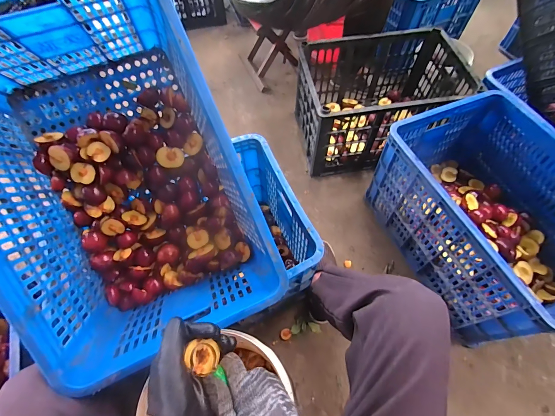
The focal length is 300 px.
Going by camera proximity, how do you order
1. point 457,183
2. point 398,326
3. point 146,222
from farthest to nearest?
point 457,183
point 146,222
point 398,326

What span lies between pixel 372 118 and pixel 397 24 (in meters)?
0.544

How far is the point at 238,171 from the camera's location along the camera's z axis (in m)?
0.451

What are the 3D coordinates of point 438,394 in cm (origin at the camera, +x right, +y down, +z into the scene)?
(20.0, 23.2, 37.0)

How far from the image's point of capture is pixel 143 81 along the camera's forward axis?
2.193 ft

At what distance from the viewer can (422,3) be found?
3.570ft

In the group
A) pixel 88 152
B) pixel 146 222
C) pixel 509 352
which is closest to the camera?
pixel 88 152

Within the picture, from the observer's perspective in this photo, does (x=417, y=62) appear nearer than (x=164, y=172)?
No

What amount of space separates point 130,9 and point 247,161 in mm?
413

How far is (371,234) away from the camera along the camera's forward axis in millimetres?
952

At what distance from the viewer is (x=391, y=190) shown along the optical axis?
0.849 metres

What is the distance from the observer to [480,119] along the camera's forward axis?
87.2 cm

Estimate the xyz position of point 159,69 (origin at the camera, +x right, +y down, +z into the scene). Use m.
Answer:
(-0.269, -0.314, 0.673)

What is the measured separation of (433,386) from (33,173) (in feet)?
2.498

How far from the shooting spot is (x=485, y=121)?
0.865m

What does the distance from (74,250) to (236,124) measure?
75.7 cm

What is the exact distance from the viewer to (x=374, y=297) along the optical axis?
449 millimetres

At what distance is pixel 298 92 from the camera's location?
106.9cm

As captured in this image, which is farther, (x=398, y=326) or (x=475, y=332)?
(x=475, y=332)

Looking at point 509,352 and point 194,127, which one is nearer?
point 194,127

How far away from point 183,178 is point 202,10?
1.236m

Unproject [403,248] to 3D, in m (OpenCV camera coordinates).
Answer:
(0.379, 0.123, 0.896)

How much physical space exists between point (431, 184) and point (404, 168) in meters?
0.096
